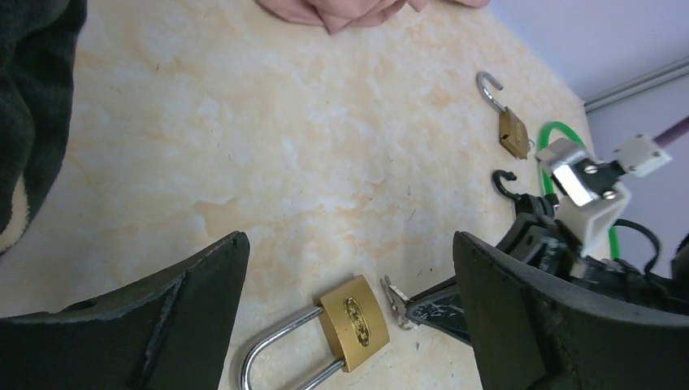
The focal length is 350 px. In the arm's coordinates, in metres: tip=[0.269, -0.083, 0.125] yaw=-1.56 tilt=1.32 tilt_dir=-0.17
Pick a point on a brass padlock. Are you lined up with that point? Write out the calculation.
Brass padlock: at (348, 312)
Spot straight below the gripper: (250, 275)
Gap right in the picture ~ 0.071 m
Gap up in the picture ~ -0.021 m
Picture right, in the arm's axes = (cos(yaw), sin(yaw)) = (cos(-1.56), sin(-1.56)) = (0.011, -1.000)
Picture up, in the arm's axes = (-sin(yaw), cos(yaw)) = (1.000, 0.011)
Move = gap right * picture right + gap up * picture up = 0.071 * (0.011, -1.000) + (-0.021) * (1.000, 0.011) = (-0.020, -0.071) m
Target = tip + move = (0.269, -0.083) + (-0.020, -0.071) = (0.249, -0.154) m
Length of the move = sqrt((-0.020)**2 + (-0.071)**2) = 0.074 m
Lined up (within 0.02 m)? 0.074 >= 0.02, so no
